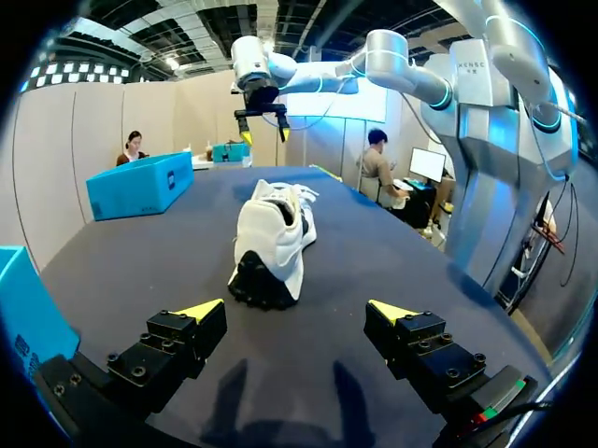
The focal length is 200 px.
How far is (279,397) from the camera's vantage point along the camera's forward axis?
12.4 centimetres

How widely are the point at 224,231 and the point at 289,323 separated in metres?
0.250

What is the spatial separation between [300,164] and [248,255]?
2.270 m

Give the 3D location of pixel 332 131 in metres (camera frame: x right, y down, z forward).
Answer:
(0.407, -1.142, 2.087)

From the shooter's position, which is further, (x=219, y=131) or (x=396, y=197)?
(x=219, y=131)

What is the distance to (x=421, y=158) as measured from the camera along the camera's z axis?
2167 millimetres

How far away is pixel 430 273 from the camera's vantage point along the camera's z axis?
0.935 ft

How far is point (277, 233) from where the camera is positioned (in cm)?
19.0

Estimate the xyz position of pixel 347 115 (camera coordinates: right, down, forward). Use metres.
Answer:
(0.497, -1.136, 1.698)

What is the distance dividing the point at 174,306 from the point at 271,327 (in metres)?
0.127

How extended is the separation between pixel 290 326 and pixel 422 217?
8.331 ft

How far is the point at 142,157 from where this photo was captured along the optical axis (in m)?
1.694

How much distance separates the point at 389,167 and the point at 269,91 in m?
1.706

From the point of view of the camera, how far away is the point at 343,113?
1707mm

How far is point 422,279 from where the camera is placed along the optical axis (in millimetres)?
271

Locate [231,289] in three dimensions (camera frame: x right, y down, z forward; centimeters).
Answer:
(-8.3, 7.7, 23.1)

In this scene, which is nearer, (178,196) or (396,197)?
(178,196)

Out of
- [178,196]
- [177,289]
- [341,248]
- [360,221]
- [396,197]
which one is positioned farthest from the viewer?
[396,197]

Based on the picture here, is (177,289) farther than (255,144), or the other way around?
(255,144)

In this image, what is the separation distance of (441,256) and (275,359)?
37.5cm

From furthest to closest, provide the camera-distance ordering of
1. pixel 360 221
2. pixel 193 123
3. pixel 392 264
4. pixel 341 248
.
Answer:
pixel 193 123 > pixel 360 221 > pixel 341 248 > pixel 392 264

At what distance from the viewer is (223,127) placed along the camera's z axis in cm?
216.6

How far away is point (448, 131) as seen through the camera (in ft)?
1.470
